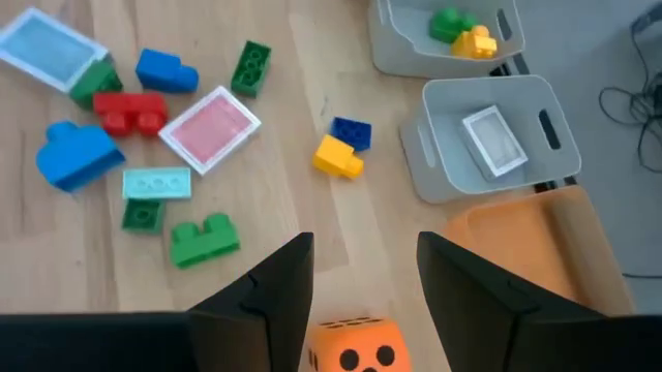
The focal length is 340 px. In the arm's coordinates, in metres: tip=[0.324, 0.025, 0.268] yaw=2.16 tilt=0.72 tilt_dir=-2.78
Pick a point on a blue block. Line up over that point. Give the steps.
Blue block: pixel (76, 155)
Spot straight below the gripper: (294, 288)
Gap right in the picture ~ -0.216 m
Gap up in the picture ~ 0.116 m
Picture right, in the arm's axes = (cos(yaw), sin(yaw)) = (cos(2.16), sin(2.16)) = (-0.556, 0.831)
Picture up, in the arm's axes = (-sin(yaw), cos(yaw)) = (-0.831, -0.556)
Move = gap right * picture right + gap up * picture up = -0.216 * (-0.556, 0.831) + 0.116 * (-0.831, -0.556) = (0.024, -0.244) m
New position = tip + move = (0.324, 0.025) + (0.024, -0.244) = (0.348, -0.219) m
Distance to move = sqrt(0.024**2 + (-0.244)**2) = 0.245 m
Already lined up (within 0.02 m)? 0.245 >= 0.02, so no
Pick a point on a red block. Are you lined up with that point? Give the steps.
Red block: pixel (131, 112)
Spot straight below the gripper: (294, 288)
Gap right in the picture ~ -0.178 m
Gap up in the picture ~ 0.169 m
Picture right, in the arm's axes = (cos(yaw), sin(yaw)) = (cos(2.16), sin(2.16)) = (-0.556, 0.831)
Picture up, in the arm's axes = (-sin(yaw), cos(yaw)) = (-0.831, -0.556)
Move = gap right * picture right + gap up * picture up = -0.178 * (-0.556, 0.831) + 0.169 * (-0.831, -0.556) = (-0.041, -0.242) m
New position = tip + move = (0.324, 0.025) + (-0.041, -0.242) = (0.283, -0.217) m
Distance to move = sqrt((-0.041)**2 + (-0.242)**2) = 0.245 m
Lined up (within 0.02 m)? 0.245 >= 0.02, so no
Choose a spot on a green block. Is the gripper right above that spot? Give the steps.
Green block: pixel (205, 240)
Spot straight below the gripper: (294, 288)
Gap right in the picture ~ -0.091 m
Gap up in the picture ~ 0.042 m
Picture right, in the arm's axes = (cos(yaw), sin(yaw)) = (cos(2.16), sin(2.16)) = (-0.556, 0.831)
Picture up, in the arm's axes = (-sin(yaw), cos(yaw)) = (-0.831, -0.556)
Move = gap right * picture right + gap up * picture up = -0.091 * (-0.556, 0.831) + 0.042 * (-0.831, -0.556) = (0.016, -0.099) m
New position = tip + move = (0.324, 0.025) + (0.016, -0.099) = (0.340, -0.074) m
Distance to move = sqrt(0.016**2 + (-0.099)**2) = 0.100 m
Lined up (within 0.02 m)? 0.100 >= 0.02, so no
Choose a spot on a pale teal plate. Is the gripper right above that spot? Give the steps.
Pale teal plate: pixel (156, 183)
Spot straight below the gripper: (294, 288)
Gap right in the picture ~ -0.149 m
Gap up in the picture ~ 0.102 m
Picture right, in the arm's axes = (cos(yaw), sin(yaw)) = (cos(2.16), sin(2.16)) = (-0.556, 0.831)
Picture up, in the arm's axes = (-sin(yaw), cos(yaw)) = (-0.831, -0.556)
Move = gap right * picture right + gap up * picture up = -0.149 * (-0.556, 0.831) + 0.102 * (-0.831, -0.556) = (-0.002, -0.181) m
New position = tip + move = (0.324, 0.025) + (-0.002, -0.181) = (0.322, -0.156) m
Distance to move = sqrt((-0.002)**2 + (-0.181)**2) = 0.181 m
Lined up (within 0.02 m)? 0.181 >= 0.02, so no
